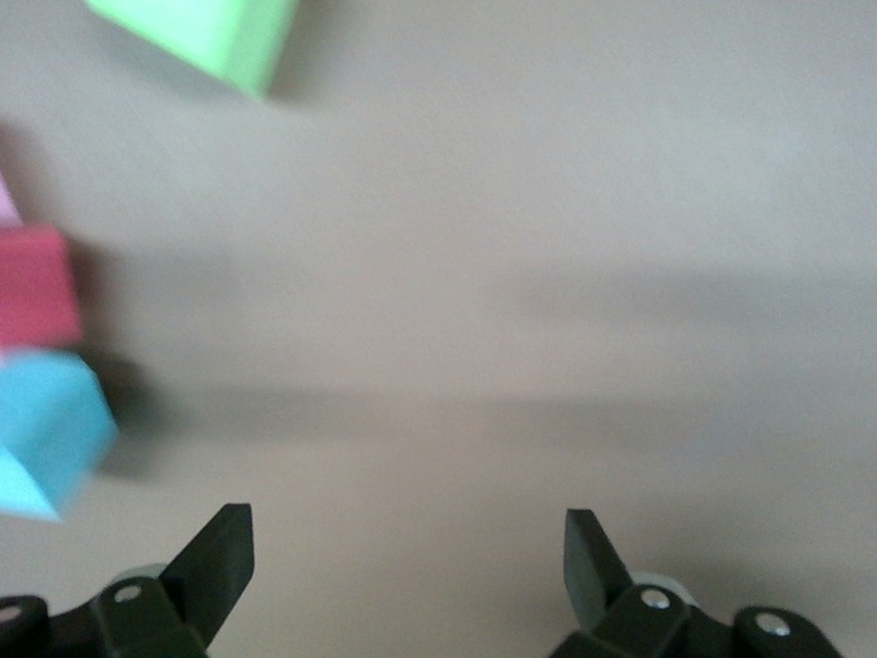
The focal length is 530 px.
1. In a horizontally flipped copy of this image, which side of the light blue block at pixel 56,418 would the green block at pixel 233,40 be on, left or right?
left
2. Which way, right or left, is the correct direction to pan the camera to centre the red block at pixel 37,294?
left
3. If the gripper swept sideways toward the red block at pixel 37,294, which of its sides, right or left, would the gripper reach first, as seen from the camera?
right
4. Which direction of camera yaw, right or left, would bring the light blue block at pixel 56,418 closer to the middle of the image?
left
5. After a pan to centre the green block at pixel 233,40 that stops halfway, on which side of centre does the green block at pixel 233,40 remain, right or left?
left
